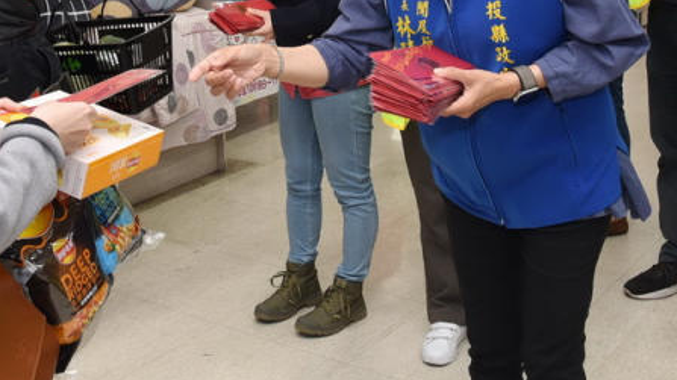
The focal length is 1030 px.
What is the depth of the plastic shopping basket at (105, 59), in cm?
280.3
